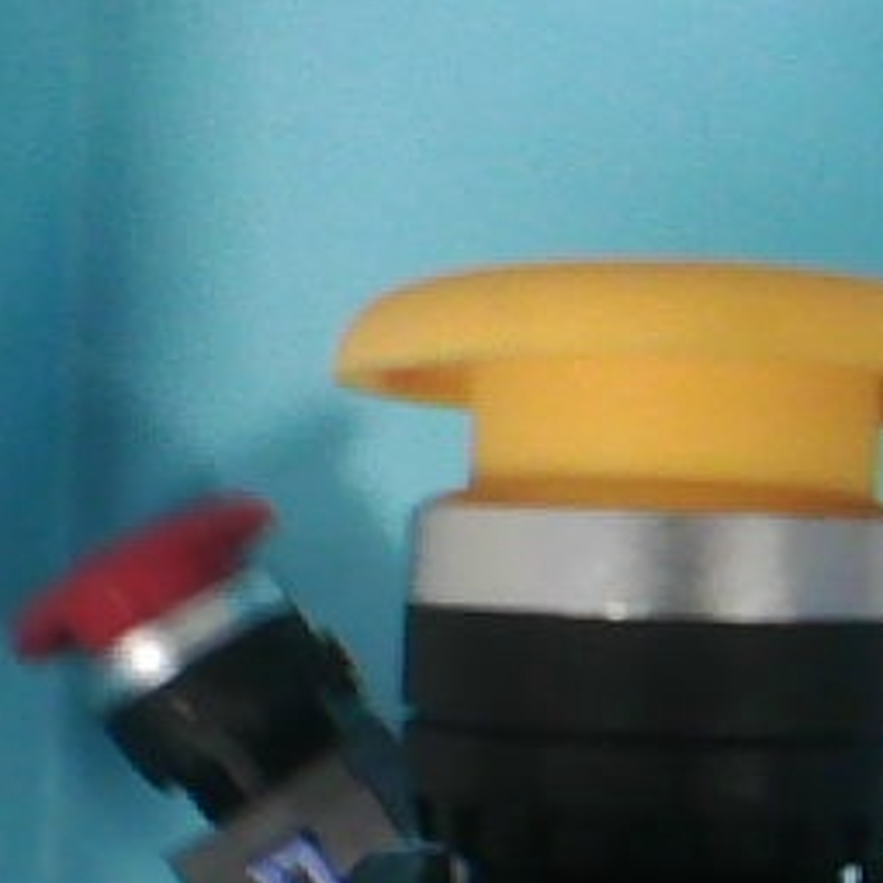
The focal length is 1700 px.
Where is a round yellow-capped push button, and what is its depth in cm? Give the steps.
Pixel: (663, 386)
Edges: (682, 264), (682, 507)
Apparent size = 507 − 264 = 243 px
True size ≈ 1.3 cm
Depth = focal length × true size / apparent size = 1700 × 1.3 / 243 = 9.1 cm
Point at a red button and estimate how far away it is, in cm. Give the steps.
Pixel: (192, 548)
Edges: (15, 649), (265, 506)
Apparent size = √((265 − 15)² + (649 − 506)²) = 288 px
True size ≈ 3.7 cm
Depth = focal length × true size / apparent size = 1700 × 3.7 / 288 = 21.8 cm
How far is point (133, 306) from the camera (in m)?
0.272
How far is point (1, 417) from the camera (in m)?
0.246
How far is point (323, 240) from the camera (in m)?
0.272
